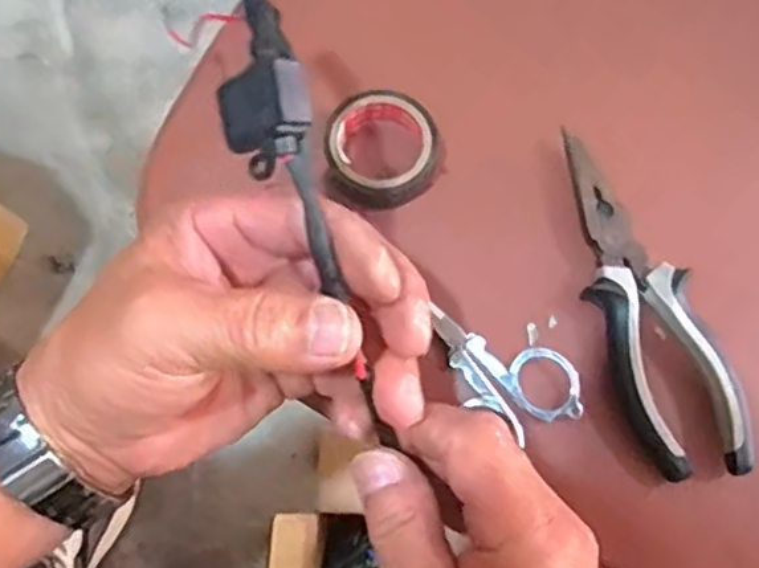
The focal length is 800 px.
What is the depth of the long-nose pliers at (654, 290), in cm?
34.6
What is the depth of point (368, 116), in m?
0.348
